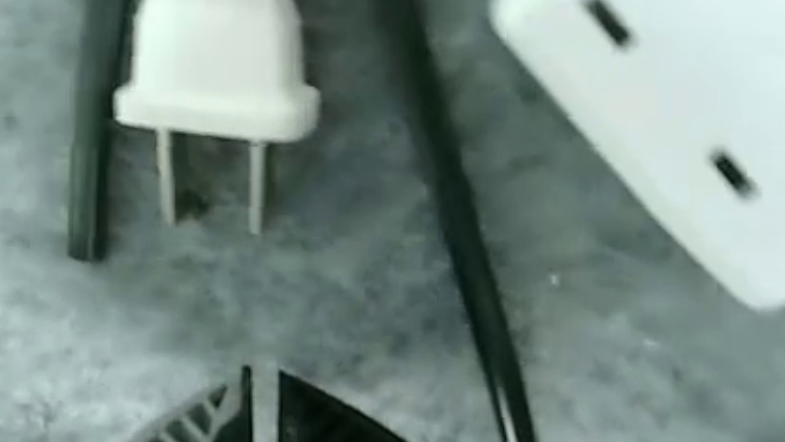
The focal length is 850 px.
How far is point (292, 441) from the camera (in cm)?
11.0
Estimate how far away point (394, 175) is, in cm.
11.5
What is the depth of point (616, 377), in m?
0.120
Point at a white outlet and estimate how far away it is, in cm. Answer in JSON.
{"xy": [735, 63], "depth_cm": 8.7}
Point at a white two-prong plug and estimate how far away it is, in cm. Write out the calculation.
Pixel: (213, 49)
Endpoints: (134, 24), (300, 24)
Size in pixels = 300 - 134 = 166 px
Physical size ≈ 2.0 cm
Depth = focal length × physical size / size in pixels = 850 × 2.0 / 166 = 10.2 cm
